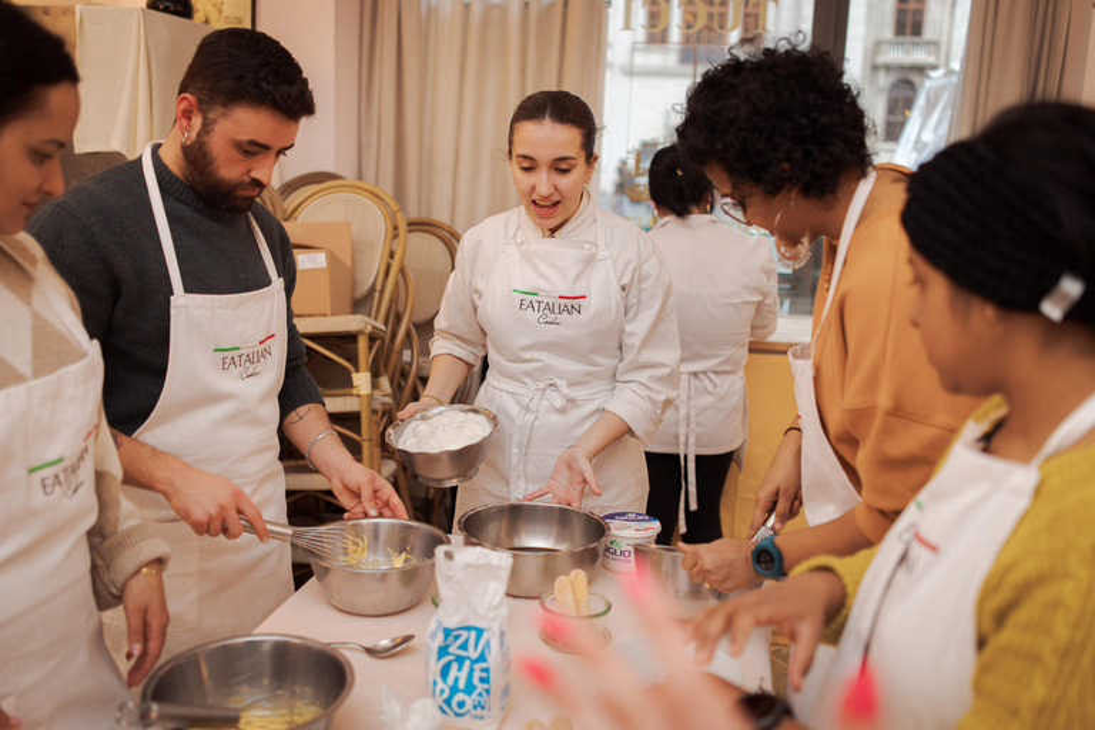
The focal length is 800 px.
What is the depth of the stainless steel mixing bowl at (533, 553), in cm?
140.0
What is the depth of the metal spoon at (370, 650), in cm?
104.5
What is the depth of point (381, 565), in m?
1.14
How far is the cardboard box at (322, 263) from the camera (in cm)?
292.2
